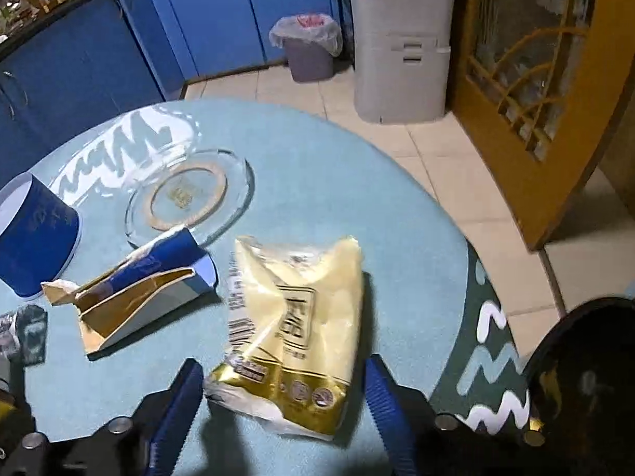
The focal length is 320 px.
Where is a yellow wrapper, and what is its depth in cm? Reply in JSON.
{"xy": [293, 300], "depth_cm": 10.5}
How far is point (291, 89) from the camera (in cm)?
126.1
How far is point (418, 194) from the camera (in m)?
0.157
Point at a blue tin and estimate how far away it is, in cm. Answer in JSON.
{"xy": [27, 235], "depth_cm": 14.9}
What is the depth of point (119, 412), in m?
0.128
